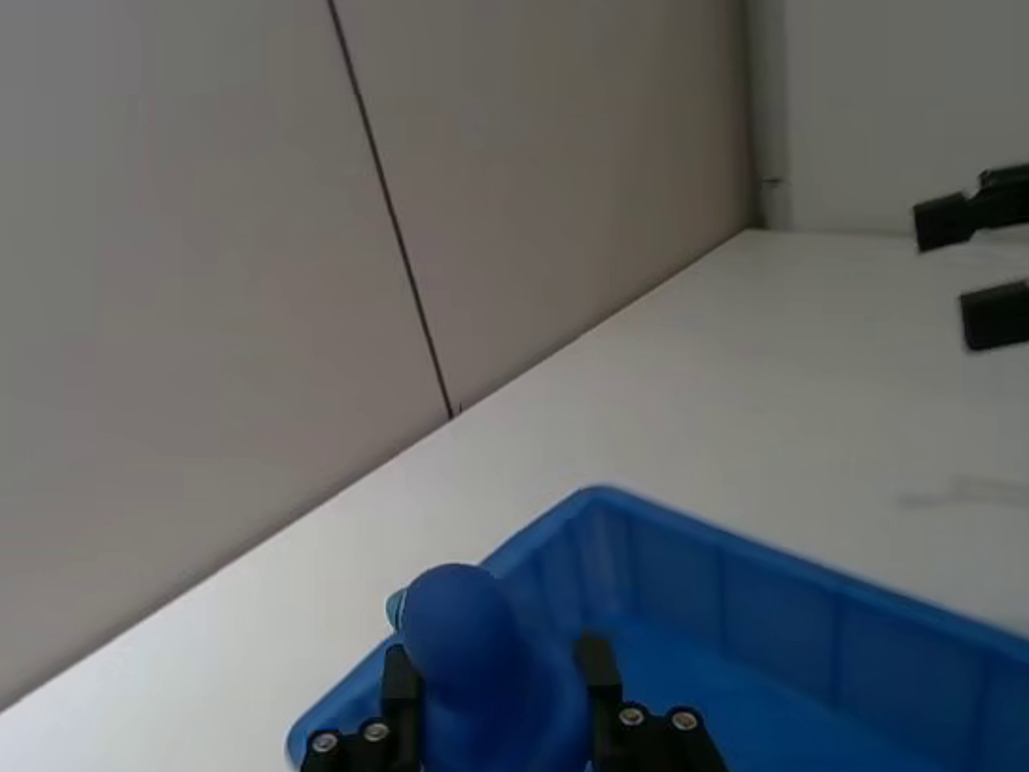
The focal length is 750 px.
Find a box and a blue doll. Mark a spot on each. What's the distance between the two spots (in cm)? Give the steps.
Box: at (838, 619), depth ≈ 26.2 cm
Blue doll: at (479, 684), depth ≈ 15.1 cm
Gap across the image ≈ 13.1 cm
Depth gap = 26.2 − 15.1 = 11.1 cm
Straight-line distance = √(gap across the image² + depth gap²) = √(13.1² + 11.1²) = 17.2 cm
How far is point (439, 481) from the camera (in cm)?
49.8
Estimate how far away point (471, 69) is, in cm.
51.8
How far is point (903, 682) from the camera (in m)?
0.25
